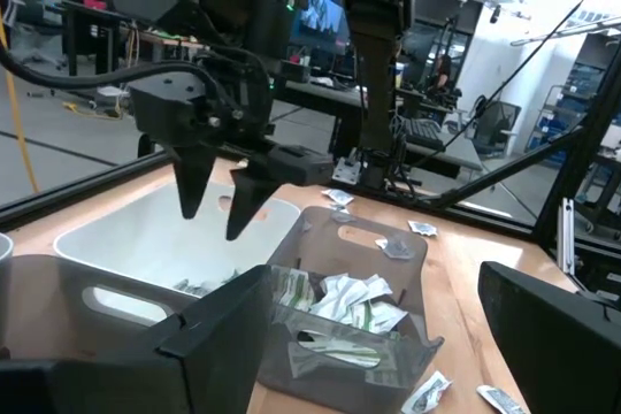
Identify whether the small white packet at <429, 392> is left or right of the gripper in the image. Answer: Right
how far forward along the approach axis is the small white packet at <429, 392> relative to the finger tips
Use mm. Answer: 143 mm
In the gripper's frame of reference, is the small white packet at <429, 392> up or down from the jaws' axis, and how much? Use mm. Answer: Down by 193 mm
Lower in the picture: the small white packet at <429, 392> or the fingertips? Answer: The small white packet at <429, 392>
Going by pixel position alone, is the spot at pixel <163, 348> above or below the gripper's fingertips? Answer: Below
